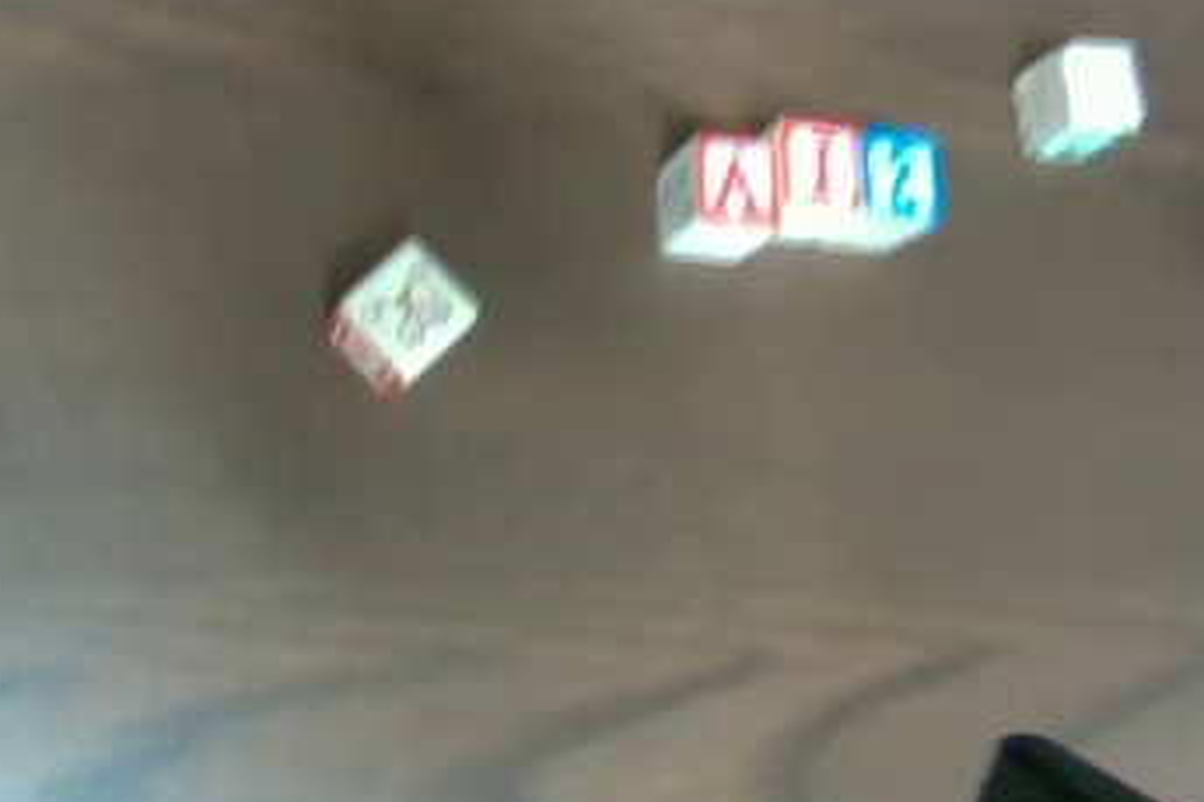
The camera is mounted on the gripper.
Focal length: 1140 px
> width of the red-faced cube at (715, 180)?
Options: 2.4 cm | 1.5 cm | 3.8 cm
3.8 cm
